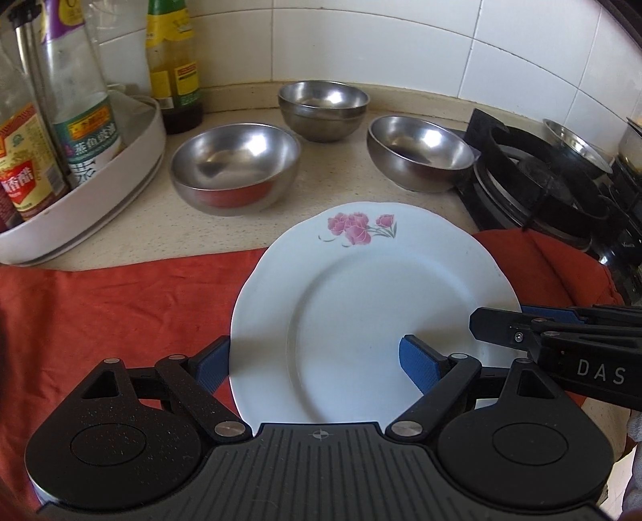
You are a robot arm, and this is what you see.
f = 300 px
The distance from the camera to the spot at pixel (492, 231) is 257 mm.
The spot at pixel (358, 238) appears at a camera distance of 168 mm.
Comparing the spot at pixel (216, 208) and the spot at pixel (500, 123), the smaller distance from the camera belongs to the spot at pixel (216, 208).
